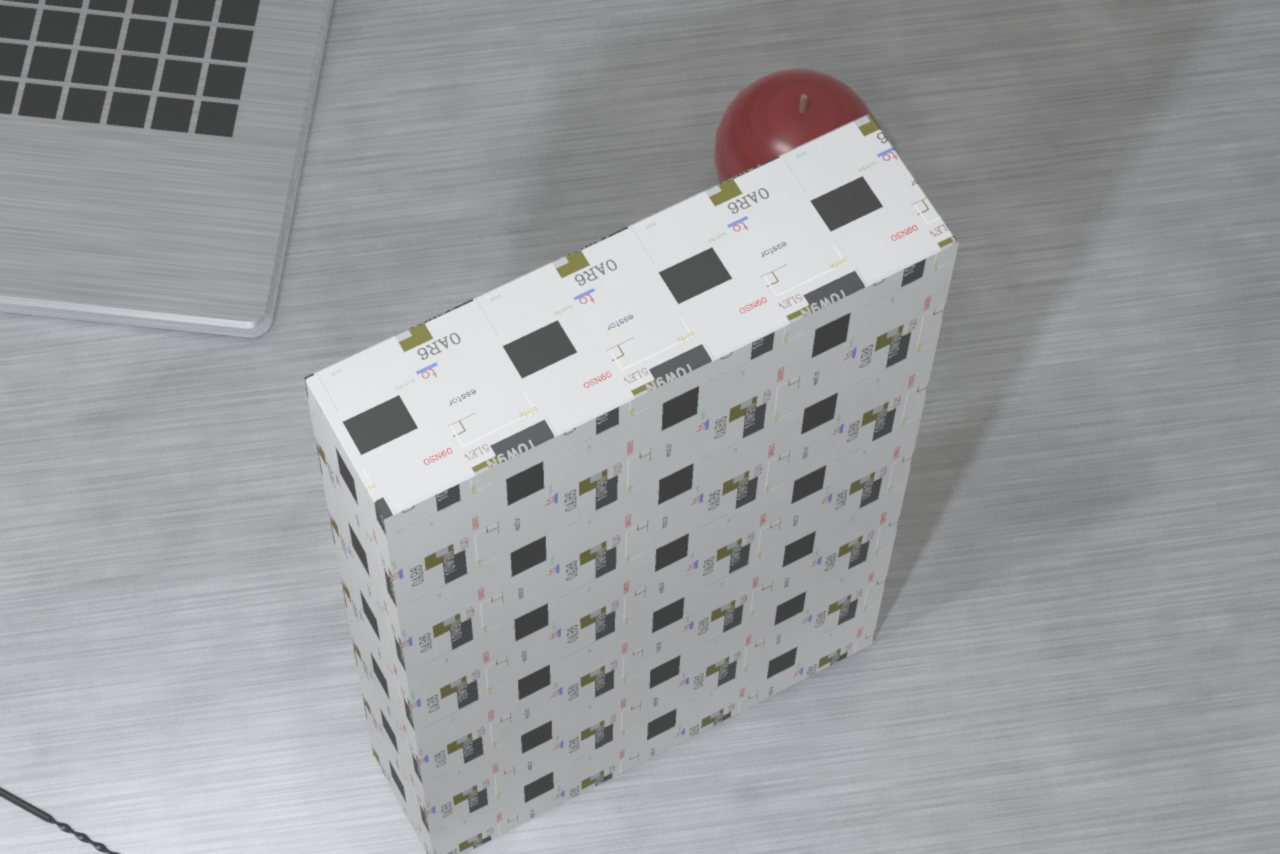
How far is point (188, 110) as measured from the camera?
128.2 centimetres

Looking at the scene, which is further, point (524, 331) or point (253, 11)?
point (253, 11)

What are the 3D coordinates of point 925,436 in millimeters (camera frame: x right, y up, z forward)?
(117, -4, 1232)

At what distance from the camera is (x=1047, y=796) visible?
1163 millimetres

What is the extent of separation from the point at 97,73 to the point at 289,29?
0.084 meters

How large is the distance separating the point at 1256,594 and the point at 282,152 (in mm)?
443

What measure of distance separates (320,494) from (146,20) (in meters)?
0.236

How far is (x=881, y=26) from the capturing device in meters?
1.322

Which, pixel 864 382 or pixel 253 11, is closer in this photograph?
pixel 864 382

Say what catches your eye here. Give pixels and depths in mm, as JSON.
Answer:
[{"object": "box", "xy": [632, 483], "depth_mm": 934}]

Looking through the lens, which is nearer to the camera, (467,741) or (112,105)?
(467,741)

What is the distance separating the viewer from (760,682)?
3.800ft

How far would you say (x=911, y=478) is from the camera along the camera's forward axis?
48.17 inches

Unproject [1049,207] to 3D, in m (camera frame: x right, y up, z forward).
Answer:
(0.174, 0.093, 1.282)

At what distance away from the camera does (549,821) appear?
1155 mm

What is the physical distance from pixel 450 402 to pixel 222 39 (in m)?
0.465

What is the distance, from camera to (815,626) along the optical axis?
3.729 feet

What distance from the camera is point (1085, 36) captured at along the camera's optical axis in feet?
4.336
